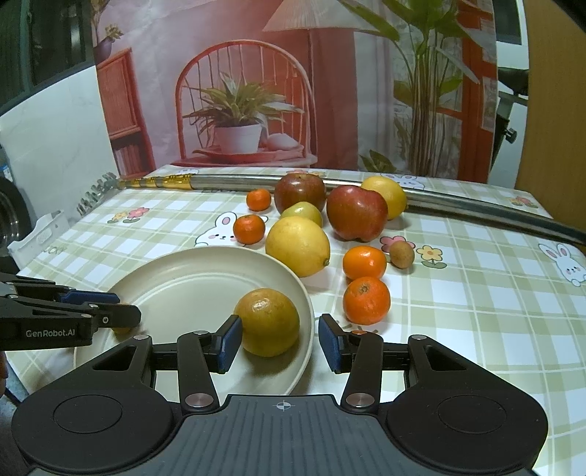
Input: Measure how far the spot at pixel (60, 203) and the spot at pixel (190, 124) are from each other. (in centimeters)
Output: approximately 104.0 cm
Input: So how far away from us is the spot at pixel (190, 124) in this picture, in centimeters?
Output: approximately 72.8 cm
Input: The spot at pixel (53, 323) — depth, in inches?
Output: approximately 4.4 in
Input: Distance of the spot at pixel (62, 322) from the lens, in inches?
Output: approximately 4.6 in
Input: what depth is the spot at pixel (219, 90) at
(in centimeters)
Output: approximately 64.7 cm
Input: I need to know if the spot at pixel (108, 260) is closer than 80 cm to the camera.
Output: yes
